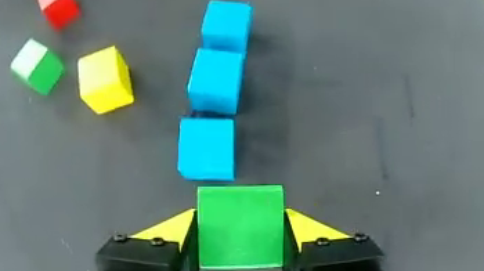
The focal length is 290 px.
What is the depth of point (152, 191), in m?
0.173
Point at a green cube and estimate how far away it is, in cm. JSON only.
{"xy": [239, 220], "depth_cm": 9.6}
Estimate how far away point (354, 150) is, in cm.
18.9
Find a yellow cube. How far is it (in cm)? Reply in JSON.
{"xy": [105, 79], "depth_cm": 17.0}
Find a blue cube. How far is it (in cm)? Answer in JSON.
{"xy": [206, 151], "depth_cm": 15.5}
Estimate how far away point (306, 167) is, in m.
0.183
